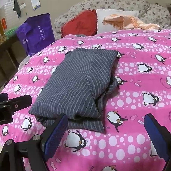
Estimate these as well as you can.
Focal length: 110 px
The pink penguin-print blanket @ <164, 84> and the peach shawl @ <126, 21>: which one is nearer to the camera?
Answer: It looks like the pink penguin-print blanket is nearer.
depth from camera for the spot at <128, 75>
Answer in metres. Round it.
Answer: 0.35 m, roughly.
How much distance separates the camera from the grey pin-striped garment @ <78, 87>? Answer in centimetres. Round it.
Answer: Estimated at 25 cm.
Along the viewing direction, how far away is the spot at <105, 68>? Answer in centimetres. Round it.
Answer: That's 29 cm.
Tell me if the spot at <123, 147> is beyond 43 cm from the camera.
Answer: no
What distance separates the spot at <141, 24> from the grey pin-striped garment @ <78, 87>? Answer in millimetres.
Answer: Around 753 mm, point to point.
